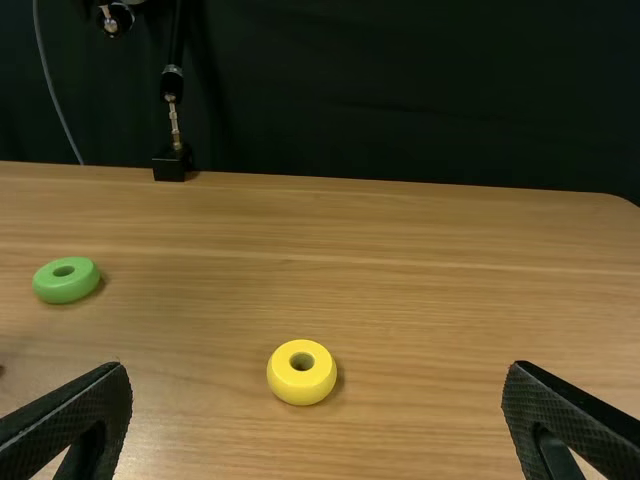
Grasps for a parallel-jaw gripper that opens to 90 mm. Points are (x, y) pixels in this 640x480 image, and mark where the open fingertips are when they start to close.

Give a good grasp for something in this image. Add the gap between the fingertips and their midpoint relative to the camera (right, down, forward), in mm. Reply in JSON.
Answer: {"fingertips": [[252, 377], [351, 381]], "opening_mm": 70, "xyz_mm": [-8, 99, 277]}

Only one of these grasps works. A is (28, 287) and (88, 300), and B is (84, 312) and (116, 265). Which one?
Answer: A

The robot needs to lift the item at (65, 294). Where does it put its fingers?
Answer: [[23, 299], [112, 272]]

